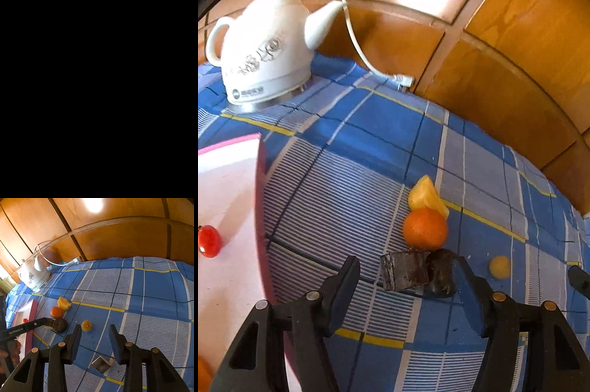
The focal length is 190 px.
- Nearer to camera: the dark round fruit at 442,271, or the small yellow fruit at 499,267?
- the dark round fruit
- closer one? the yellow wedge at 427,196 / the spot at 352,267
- the spot at 352,267
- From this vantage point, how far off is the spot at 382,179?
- 7.5 inches
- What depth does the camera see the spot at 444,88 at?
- 12.4 inches
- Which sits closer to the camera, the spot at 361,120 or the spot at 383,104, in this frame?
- the spot at 361,120
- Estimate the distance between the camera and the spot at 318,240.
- 5.5 inches
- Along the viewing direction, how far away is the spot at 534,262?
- 8.4 inches
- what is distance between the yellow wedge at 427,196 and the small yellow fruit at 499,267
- 4.5 inches
